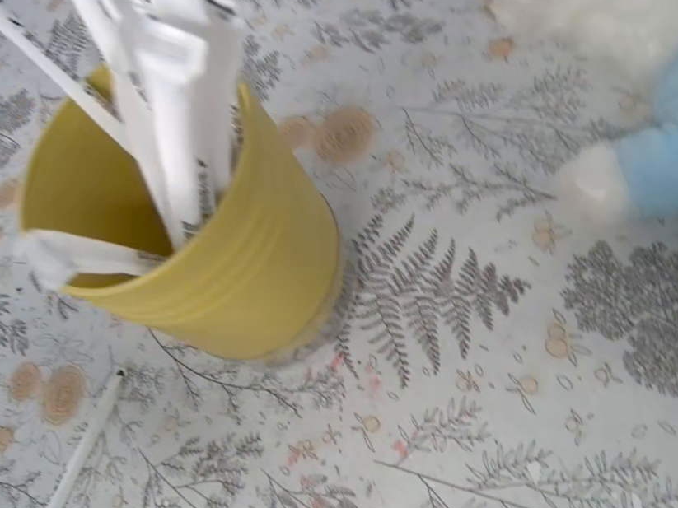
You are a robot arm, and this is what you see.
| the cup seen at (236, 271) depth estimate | 9 inches |
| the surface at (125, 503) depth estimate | 14 inches |
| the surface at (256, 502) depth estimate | 13 inches |
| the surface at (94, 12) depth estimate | 10 inches |
